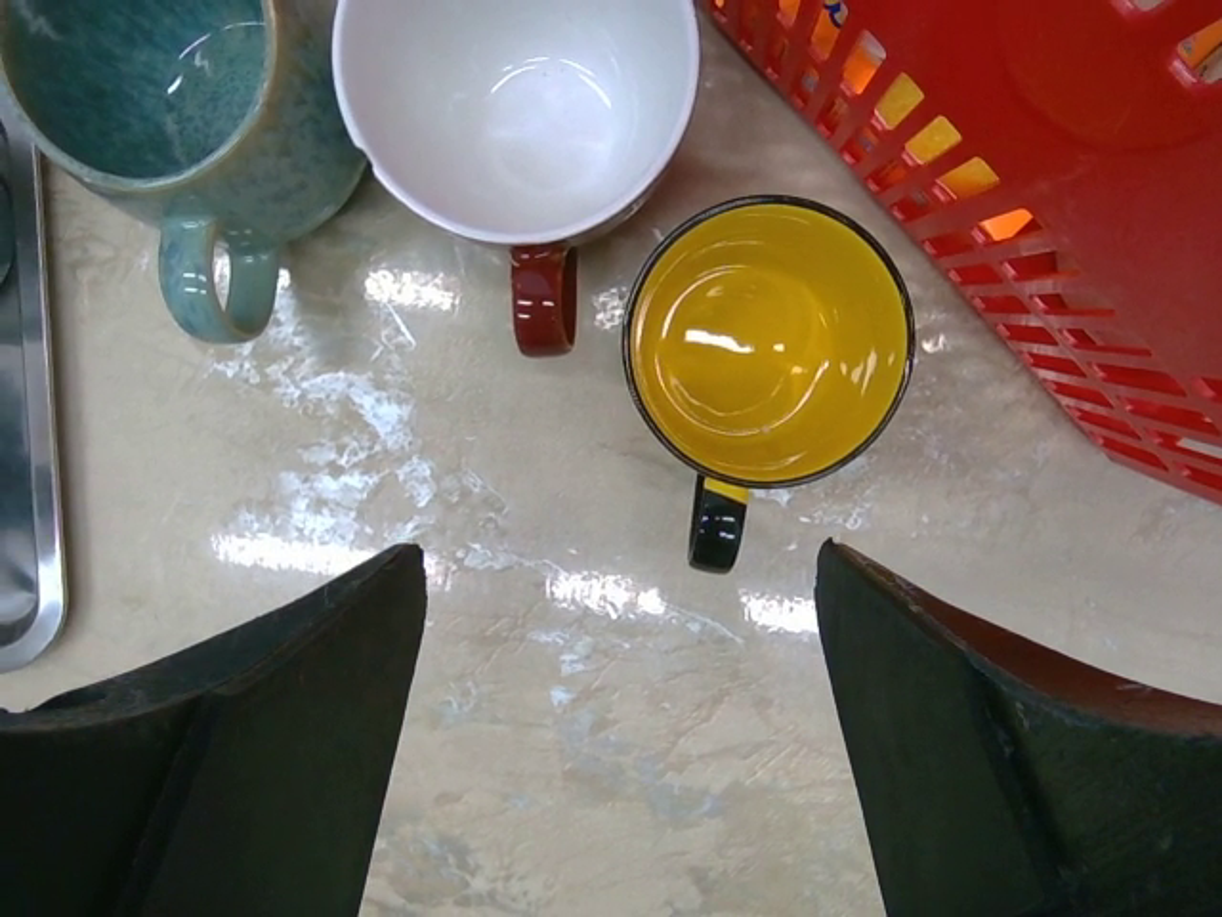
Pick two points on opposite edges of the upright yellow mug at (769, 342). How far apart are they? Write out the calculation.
Physical span: about 8.7 cm
Edge pixels: (721, 205), (816, 477)
Span in the image = sqrt((816 - 721)^2 + (477 - 205)^2) = 288 px
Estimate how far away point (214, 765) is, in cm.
7.3
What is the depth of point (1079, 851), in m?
0.063
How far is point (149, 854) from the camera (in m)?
0.065
